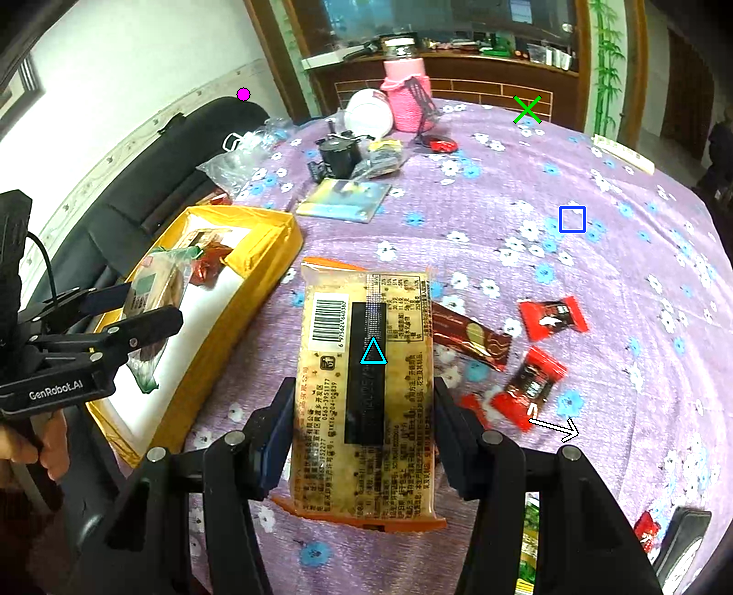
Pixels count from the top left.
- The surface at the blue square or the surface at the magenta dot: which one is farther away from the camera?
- The surface at the magenta dot
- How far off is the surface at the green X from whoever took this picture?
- 73.4 cm
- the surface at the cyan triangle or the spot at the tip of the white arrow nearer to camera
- The surface at the cyan triangle
